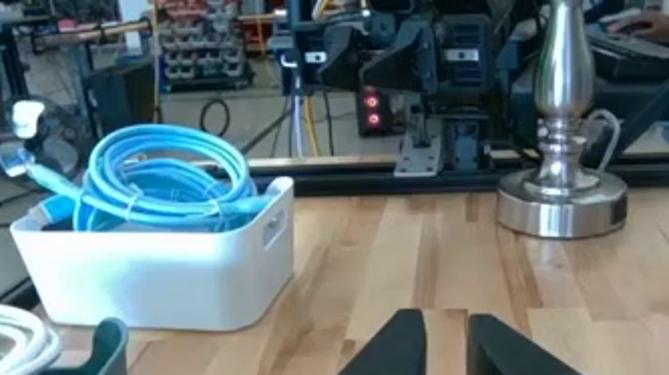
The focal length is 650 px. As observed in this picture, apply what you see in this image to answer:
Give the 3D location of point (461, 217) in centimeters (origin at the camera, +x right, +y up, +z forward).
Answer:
(10.4, -2.5, 52.8)

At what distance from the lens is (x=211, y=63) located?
13.279ft

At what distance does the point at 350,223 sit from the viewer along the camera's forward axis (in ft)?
1.75

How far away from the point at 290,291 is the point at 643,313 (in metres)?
0.23

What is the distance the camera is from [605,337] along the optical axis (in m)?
0.36

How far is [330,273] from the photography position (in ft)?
1.49

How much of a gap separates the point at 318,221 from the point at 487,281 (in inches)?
6.59

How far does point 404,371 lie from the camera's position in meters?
0.08

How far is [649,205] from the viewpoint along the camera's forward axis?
1.736 feet

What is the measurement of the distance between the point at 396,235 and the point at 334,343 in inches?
5.83

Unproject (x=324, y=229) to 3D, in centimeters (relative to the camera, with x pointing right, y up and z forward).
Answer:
(-0.7, -3.5, 52.8)

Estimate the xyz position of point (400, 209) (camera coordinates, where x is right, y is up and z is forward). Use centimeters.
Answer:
(5.7, -2.0, 55.4)

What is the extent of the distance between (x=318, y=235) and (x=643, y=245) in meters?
0.25

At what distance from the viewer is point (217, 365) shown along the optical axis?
37.2cm

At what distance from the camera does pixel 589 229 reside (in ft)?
1.62

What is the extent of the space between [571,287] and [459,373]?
126mm

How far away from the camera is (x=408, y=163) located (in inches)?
25.53

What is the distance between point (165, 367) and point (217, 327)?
0.04 m
